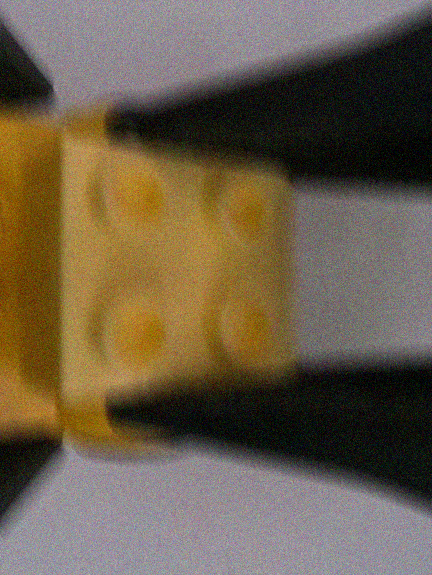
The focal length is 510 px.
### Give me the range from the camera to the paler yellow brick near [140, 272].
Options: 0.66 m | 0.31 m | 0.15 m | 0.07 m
0.07 m

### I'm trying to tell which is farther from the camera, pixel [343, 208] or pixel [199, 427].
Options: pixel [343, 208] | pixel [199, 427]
pixel [343, 208]

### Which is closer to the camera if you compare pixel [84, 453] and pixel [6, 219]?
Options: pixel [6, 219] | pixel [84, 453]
pixel [6, 219]

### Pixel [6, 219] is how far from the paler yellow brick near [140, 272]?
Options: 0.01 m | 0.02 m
0.02 m

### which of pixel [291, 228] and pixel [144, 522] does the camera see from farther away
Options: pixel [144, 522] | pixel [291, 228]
pixel [144, 522]

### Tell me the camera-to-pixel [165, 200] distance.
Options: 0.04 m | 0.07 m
0.07 m

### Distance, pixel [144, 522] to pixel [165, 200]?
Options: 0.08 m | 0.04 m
0.08 m

